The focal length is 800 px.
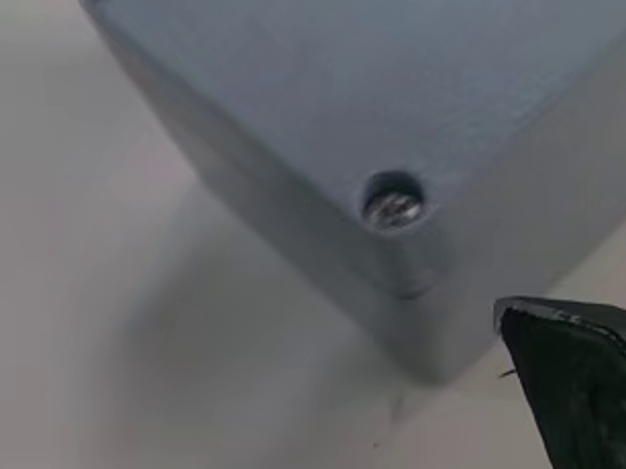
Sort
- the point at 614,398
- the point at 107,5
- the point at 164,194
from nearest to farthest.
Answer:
1. the point at 614,398
2. the point at 107,5
3. the point at 164,194

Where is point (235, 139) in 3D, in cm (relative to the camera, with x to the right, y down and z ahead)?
(-1.0, -1.3, 10.8)

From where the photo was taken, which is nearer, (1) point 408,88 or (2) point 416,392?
(1) point 408,88

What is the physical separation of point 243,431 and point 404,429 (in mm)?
28

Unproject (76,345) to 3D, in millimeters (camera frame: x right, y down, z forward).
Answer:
(-48, 23, 157)

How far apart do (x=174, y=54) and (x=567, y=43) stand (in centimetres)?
4.8

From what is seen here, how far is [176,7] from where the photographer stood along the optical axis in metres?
0.112

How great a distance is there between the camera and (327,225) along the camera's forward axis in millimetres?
105

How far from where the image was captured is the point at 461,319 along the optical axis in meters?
0.121

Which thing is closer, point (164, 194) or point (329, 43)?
point (329, 43)

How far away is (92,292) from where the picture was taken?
0.535 feet

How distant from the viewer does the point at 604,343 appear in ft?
0.272

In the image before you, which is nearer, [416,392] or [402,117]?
[402,117]

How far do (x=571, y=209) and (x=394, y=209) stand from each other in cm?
4.2

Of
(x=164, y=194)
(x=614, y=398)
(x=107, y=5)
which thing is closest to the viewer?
(x=614, y=398)

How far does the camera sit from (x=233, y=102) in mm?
102

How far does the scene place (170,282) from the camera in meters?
0.162

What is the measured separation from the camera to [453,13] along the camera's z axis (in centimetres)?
10.2

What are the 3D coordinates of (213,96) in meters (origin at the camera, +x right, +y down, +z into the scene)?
(-0.013, -0.018, 0.103)

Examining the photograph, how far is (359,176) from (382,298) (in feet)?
0.096

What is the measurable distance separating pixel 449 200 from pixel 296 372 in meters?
0.067

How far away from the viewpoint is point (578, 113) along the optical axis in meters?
0.100
